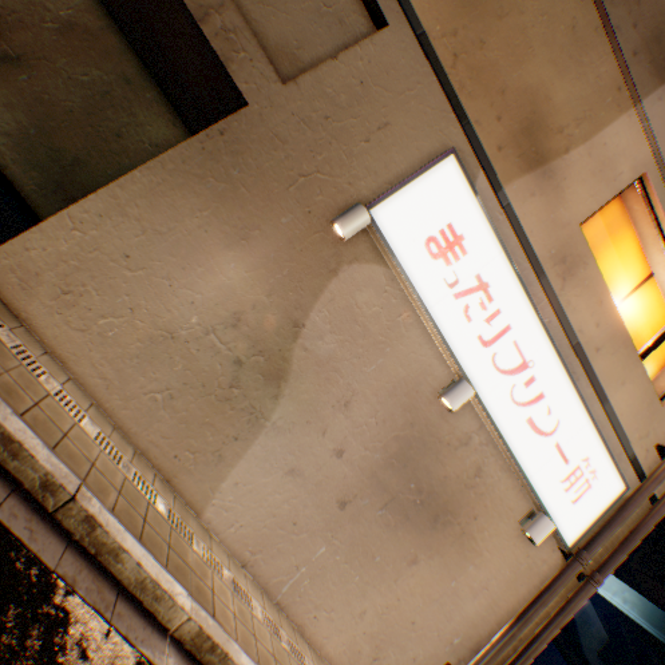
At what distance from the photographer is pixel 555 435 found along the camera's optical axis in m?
6.45

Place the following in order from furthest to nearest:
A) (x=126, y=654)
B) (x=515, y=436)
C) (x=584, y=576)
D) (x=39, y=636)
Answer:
(x=584, y=576) > (x=515, y=436) > (x=126, y=654) > (x=39, y=636)

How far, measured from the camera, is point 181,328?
4948 mm

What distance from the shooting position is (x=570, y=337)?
663 centimetres

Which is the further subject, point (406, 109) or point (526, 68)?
point (526, 68)

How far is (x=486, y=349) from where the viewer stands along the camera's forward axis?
5.91 meters

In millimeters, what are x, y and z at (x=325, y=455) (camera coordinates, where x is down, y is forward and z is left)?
(1586, 5641, 75)

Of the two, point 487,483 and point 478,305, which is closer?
point 478,305

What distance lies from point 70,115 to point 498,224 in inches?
318

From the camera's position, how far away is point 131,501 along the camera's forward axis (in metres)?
4.03

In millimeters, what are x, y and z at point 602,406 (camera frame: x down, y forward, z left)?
(1203, 6984, -4494)

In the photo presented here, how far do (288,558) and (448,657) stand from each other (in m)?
3.22

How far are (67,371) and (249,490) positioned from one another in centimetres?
247

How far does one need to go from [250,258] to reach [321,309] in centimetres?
107

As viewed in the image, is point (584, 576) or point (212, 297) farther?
point (584, 576)

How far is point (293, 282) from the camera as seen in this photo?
5260mm

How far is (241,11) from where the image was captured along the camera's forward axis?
4990mm

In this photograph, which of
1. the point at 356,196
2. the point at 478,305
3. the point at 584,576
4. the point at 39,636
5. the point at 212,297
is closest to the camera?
the point at 39,636

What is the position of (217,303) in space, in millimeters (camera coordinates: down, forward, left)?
(-357, 5029, 1329)

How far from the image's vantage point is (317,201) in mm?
5229

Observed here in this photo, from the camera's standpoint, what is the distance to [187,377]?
16.5 ft

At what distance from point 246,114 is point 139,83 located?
5.14m

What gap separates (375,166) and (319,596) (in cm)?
569
